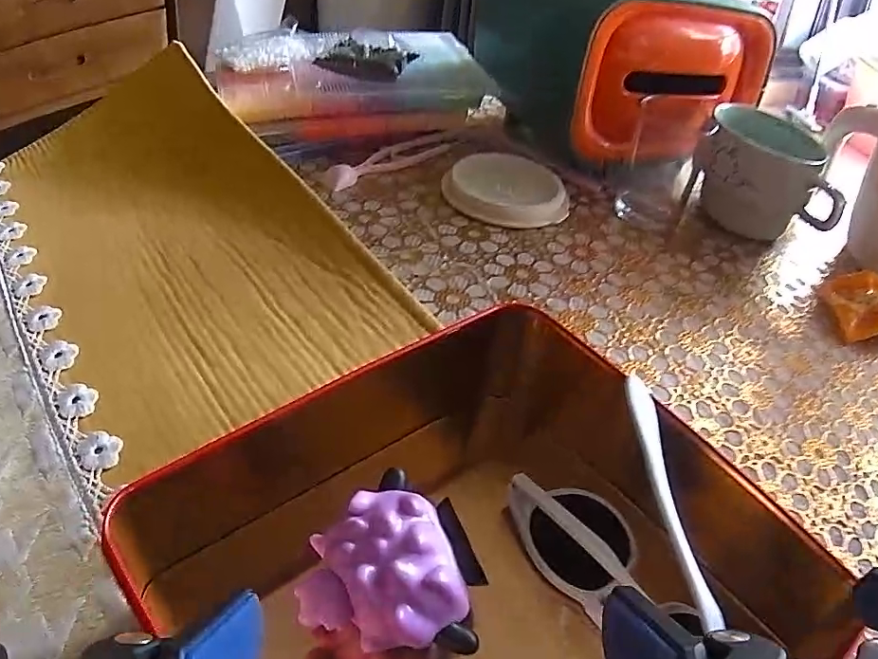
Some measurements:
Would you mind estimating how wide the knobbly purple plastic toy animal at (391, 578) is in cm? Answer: 4.6 cm
